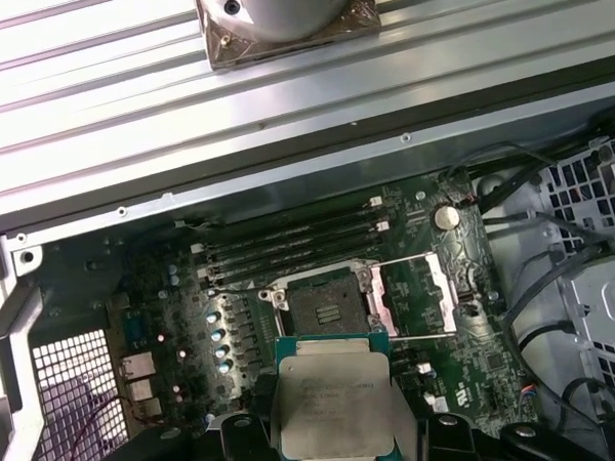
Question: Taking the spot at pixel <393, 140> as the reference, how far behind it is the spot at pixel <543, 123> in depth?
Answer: About 8.1 centimetres

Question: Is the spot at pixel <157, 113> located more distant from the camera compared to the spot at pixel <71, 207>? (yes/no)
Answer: Yes

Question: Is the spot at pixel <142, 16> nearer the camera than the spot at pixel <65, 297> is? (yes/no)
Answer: No

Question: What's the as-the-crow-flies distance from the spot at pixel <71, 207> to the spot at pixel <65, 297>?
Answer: About 6.9 centimetres

